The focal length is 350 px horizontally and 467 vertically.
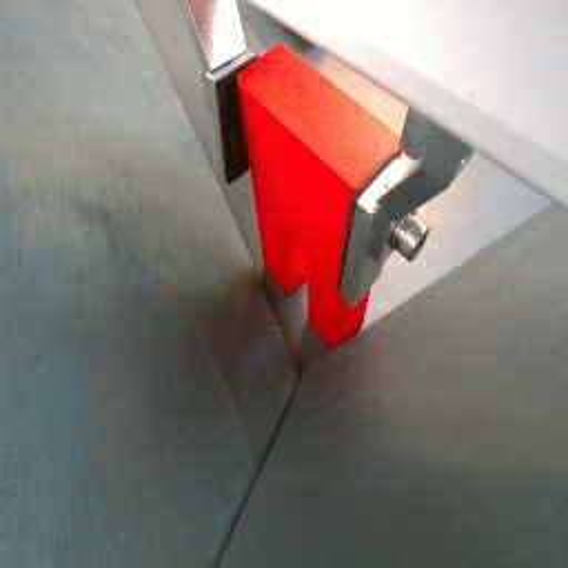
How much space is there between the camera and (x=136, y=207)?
167 mm

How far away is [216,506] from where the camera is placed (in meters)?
0.111

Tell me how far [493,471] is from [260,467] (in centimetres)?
7.7

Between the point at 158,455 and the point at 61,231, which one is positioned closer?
the point at 158,455

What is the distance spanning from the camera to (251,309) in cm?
18.1

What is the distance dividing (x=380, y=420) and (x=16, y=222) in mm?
138

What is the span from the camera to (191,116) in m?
0.283

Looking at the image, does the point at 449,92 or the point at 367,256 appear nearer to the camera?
the point at 449,92

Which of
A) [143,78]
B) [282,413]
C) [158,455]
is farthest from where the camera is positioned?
[143,78]

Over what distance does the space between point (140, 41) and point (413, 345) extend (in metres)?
0.290

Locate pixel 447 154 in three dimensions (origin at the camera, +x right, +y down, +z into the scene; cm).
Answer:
(4.4, -2.5, 9.0)

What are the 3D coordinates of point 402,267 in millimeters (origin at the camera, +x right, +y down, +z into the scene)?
(77, -8, 212)

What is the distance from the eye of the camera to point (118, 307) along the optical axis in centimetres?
12.9

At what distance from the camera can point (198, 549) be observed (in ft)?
0.331

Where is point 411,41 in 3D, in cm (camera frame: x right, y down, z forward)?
(2.6, -3.5, 6.7)

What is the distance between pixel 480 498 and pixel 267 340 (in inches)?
4.31

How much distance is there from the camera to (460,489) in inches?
3.35

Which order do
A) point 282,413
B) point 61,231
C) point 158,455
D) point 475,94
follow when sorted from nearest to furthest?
point 475,94, point 158,455, point 61,231, point 282,413

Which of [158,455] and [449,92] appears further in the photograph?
[158,455]

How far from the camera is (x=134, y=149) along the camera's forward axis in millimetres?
193

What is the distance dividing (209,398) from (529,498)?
100 millimetres

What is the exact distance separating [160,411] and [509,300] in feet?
0.469

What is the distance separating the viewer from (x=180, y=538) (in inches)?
3.92
